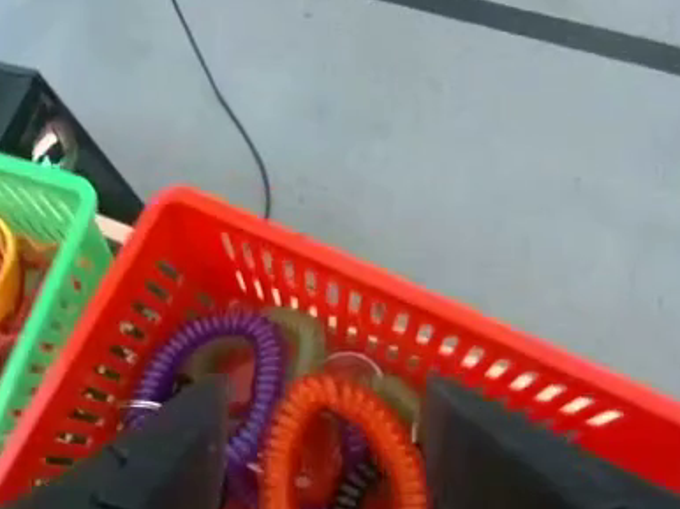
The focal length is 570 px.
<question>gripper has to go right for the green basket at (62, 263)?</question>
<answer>No</answer>
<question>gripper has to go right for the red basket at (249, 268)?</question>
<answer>No</answer>
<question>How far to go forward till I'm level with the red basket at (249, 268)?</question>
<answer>~73 mm</answer>
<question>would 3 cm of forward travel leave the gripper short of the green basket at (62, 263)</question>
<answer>Yes</answer>
